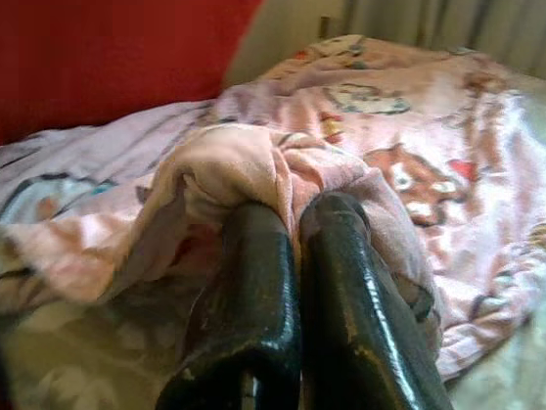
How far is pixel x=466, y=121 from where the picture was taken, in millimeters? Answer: 942 mm
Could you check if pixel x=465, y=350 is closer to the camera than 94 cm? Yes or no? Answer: yes
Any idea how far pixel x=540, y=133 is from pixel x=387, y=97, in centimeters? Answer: 38.8 cm
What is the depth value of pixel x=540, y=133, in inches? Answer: 38.9 in
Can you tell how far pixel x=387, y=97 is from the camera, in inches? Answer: 39.9 in
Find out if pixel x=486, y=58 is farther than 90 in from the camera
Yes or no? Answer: no
